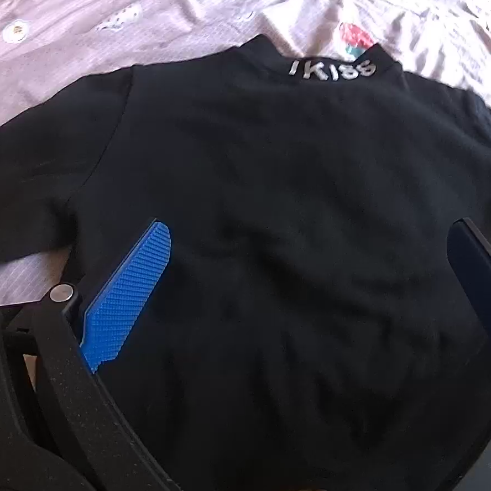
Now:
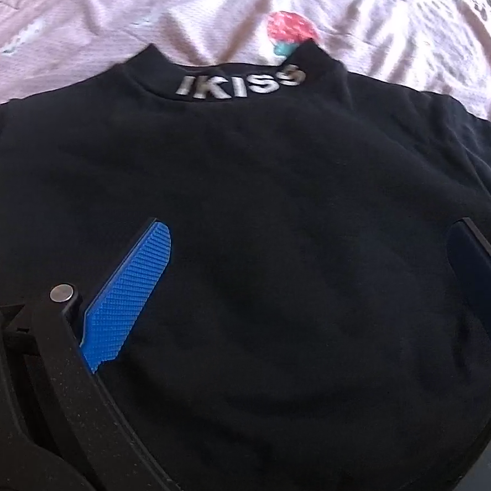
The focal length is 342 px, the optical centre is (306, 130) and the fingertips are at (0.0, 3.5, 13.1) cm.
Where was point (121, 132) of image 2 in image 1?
[247, 97]
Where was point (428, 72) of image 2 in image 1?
[456, 75]
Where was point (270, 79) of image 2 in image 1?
[352, 69]
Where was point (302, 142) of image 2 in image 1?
[382, 112]
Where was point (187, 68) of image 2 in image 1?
[286, 57]
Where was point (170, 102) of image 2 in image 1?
[284, 78]
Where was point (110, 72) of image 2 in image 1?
[230, 52]
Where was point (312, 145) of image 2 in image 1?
[389, 115]
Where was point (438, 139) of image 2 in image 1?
[469, 120]
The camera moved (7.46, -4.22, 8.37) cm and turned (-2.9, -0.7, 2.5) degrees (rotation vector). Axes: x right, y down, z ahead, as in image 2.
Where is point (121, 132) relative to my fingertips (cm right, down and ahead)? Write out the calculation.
In image 1: (247, 97)
Lens distortion: too large to triangulate
Depth ≈ 19.8 cm
Right of the camera ≈ -11.9 cm
Down from the camera ≈ 0.2 cm
Offset = (right, down, depth) − fingertips = (-11.9, 0.2, 19.8) − (0.0, 3.5, 13.1) = (-11.9, -3.3, 6.7) cm
Between the fingers? no
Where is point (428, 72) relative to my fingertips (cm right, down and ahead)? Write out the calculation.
In image 1: (456, 75)
Lens distortion: too large to triangulate
Depth ≈ 31.5 cm
Right of the camera ≈ 11.9 cm
Down from the camera ≈ -5.6 cm
Offset = (right, down, depth) − fingertips = (11.9, -5.6, 31.5) − (0.0, 3.5, 13.1) = (11.9, -9.1, 18.4) cm
Between the fingers? no
